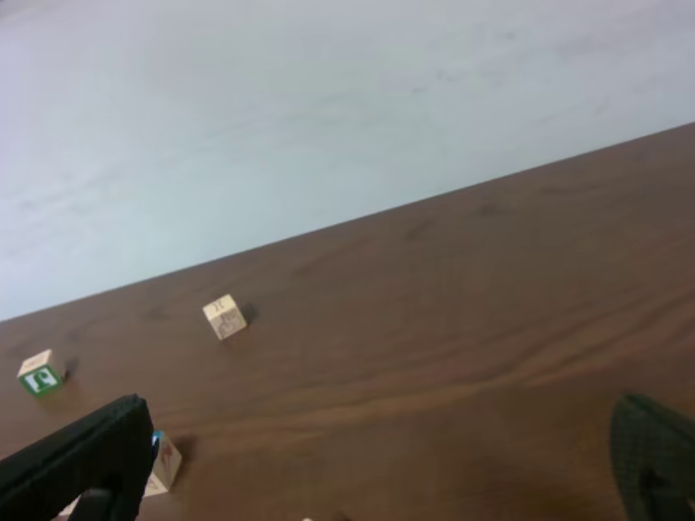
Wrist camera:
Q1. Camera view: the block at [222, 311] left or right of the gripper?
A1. left

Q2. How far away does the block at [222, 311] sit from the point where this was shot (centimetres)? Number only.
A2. 46.6

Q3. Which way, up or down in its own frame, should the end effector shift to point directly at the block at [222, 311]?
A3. down

